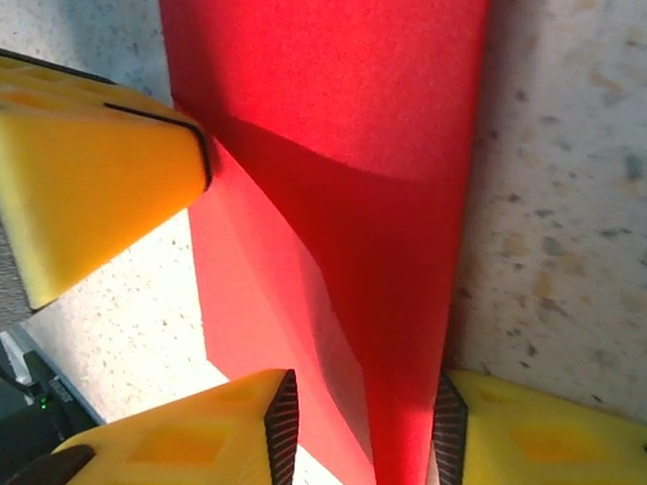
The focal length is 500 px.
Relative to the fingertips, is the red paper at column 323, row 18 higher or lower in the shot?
higher
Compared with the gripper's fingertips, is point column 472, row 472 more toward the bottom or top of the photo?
bottom
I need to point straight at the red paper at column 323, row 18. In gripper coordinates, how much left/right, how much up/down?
left 0.007 m; up 0.064 m
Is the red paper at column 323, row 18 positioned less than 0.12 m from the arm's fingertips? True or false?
true
